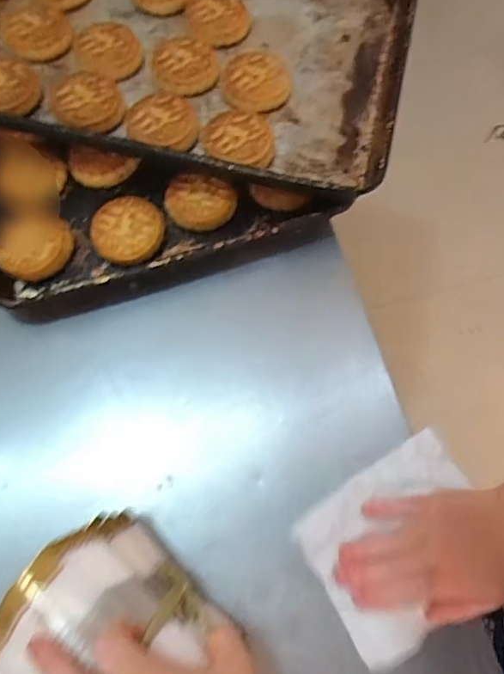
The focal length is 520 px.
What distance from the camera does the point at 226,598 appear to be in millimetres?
457

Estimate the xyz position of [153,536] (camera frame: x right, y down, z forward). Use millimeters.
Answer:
(-83, 167, 447)

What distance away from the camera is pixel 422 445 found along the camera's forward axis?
49.4cm

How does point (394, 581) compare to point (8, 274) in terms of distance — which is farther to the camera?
point (8, 274)

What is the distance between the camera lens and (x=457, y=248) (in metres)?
1.545

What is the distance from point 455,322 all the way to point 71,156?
1.109 m

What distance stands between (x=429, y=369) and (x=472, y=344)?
0.136 metres

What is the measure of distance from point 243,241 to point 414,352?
0.924 m

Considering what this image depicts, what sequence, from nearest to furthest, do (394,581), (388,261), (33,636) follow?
(33,636) → (394,581) → (388,261)

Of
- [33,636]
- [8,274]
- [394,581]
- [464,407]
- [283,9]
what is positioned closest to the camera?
[33,636]

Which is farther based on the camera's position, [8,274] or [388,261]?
[388,261]

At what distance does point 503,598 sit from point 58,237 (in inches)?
20.68

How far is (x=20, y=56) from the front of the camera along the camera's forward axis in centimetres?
59.7

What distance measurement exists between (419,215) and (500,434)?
689 mm

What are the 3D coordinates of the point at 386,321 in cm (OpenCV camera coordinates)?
(36.0, -4.1, 136.5)

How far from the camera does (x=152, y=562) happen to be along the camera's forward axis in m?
0.417

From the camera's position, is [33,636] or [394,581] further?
[394,581]

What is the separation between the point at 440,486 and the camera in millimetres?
474

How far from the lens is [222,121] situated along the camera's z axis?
0.538 meters

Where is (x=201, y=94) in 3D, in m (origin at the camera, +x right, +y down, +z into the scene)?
(-0.059, -0.281, 0.584)

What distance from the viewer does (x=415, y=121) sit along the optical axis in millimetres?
1596

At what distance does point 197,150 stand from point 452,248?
1.190 m

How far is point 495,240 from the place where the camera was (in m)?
1.539
